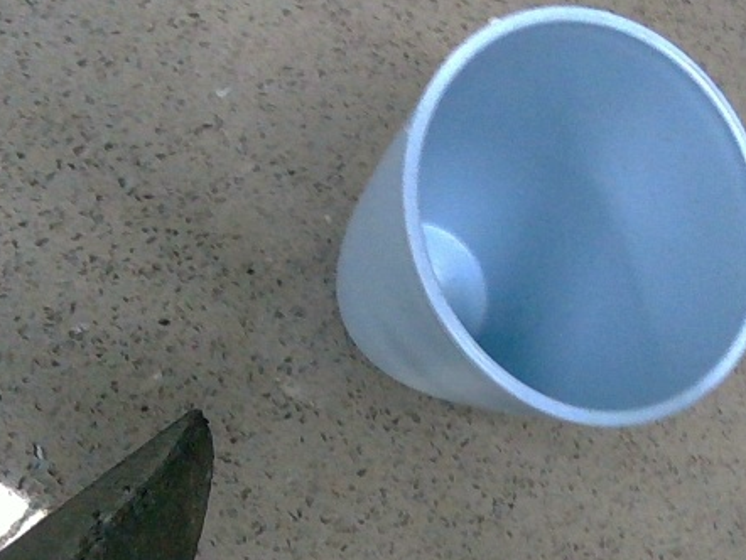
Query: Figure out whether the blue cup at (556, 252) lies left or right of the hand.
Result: Right.
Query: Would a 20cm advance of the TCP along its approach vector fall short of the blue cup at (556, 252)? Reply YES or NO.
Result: NO.
